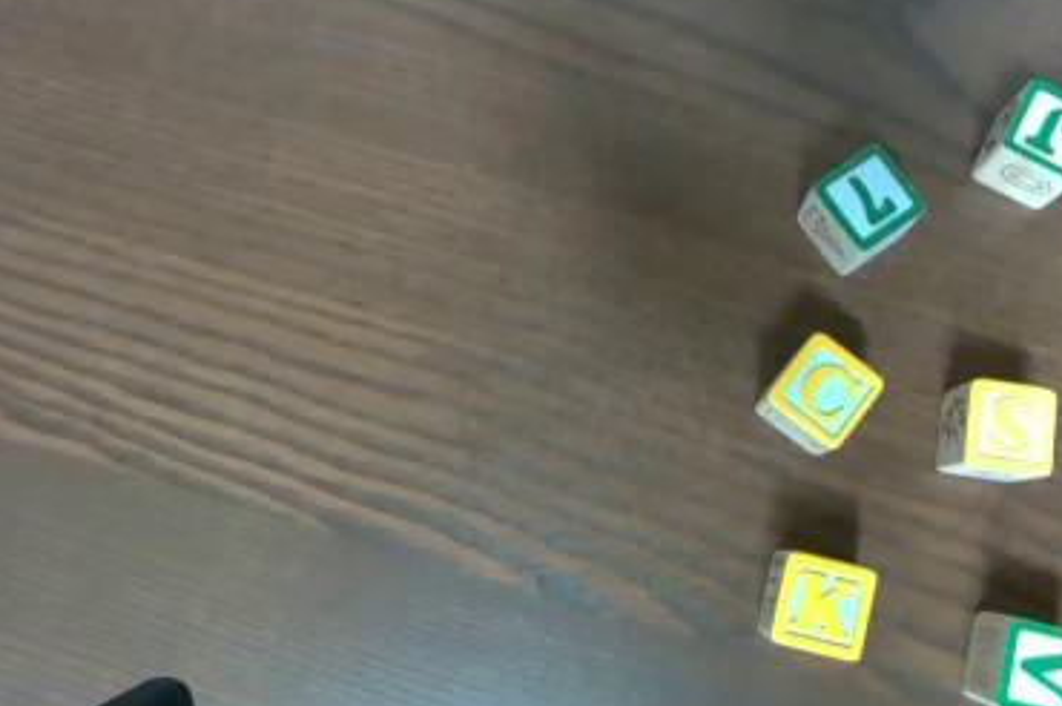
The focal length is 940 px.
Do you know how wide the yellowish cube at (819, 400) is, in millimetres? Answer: 30 millimetres
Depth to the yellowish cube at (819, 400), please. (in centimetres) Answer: 31.4 centimetres
